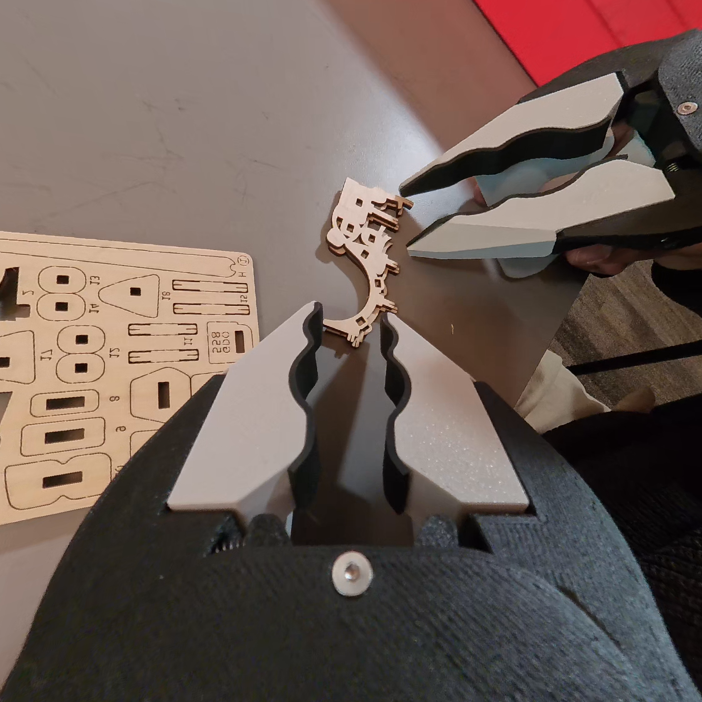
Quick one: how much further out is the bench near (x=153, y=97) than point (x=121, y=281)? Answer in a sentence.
My estimate is 2.5 centimetres.
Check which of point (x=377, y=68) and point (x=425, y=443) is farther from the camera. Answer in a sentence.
Point (x=377, y=68) is the more distant one.
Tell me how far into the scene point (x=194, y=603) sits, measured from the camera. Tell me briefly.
4.8 centimetres or so.
